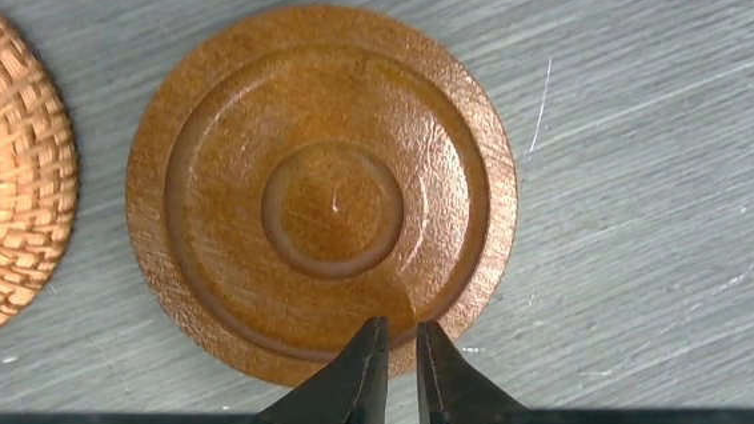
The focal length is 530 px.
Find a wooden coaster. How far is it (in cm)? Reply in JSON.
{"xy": [323, 183], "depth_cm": 15.2}
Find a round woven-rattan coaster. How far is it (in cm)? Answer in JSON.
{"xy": [32, 150], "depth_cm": 13.7}
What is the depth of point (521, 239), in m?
0.170
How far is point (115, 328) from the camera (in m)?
0.158
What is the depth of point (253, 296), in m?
0.152
